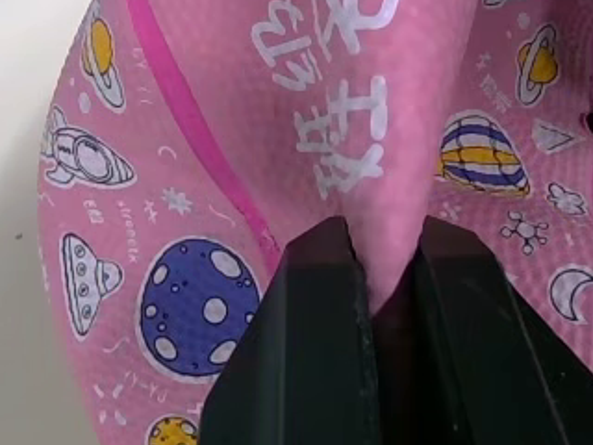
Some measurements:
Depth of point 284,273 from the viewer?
2.9 inches
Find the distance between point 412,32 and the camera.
3.1 inches
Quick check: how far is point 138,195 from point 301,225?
1.5 inches
